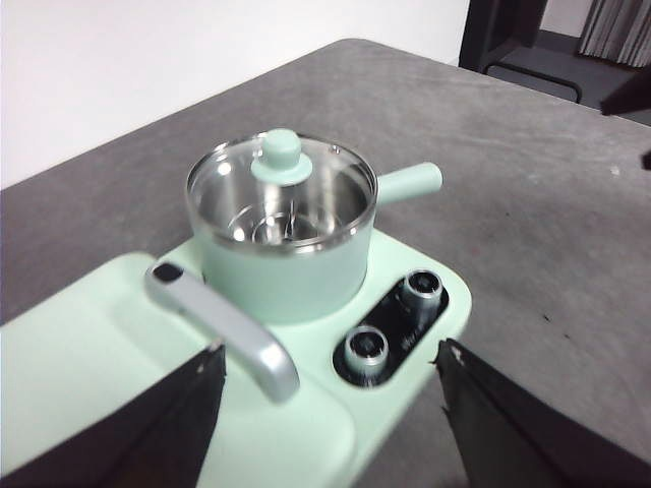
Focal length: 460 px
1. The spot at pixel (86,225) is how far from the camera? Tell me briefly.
Roughly 21.9 in.
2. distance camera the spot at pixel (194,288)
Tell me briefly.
Somewhere near 12.7 in.
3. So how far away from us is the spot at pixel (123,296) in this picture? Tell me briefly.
Somewhere near 14.7 in.
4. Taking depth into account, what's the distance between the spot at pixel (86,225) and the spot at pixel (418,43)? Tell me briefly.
Around 41.2 in.
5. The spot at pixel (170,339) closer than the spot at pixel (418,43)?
yes
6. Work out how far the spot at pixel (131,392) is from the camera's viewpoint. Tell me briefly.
Approximately 12.2 in.
